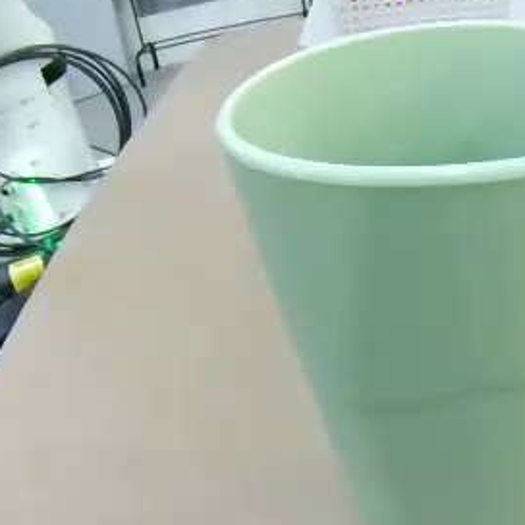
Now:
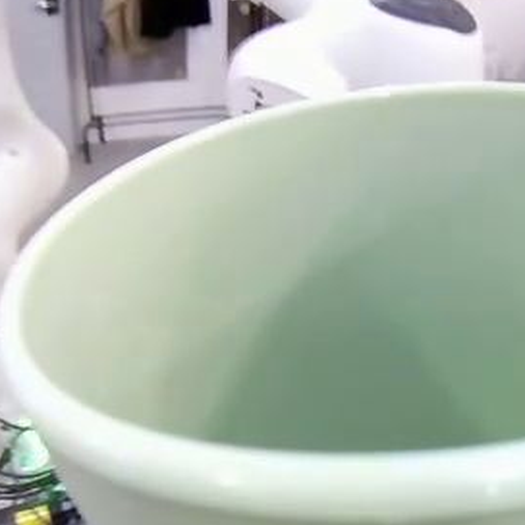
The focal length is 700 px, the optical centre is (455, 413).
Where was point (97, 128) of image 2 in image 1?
[150, 53]
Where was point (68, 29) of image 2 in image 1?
out of view
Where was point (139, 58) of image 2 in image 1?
out of view
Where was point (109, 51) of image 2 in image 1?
out of view
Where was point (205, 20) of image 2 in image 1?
out of view
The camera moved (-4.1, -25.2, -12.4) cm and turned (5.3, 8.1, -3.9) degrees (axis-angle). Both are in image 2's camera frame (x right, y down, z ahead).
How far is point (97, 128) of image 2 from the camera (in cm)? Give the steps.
Same point in image 1: (150, 53)
Lens distortion: too large to triangulate
Estimated depth ≈ 350.8 cm
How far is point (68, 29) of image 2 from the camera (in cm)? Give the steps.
Same point in image 1: out of view, so can't triangulate
Estimated depth ≈ 294.3 cm
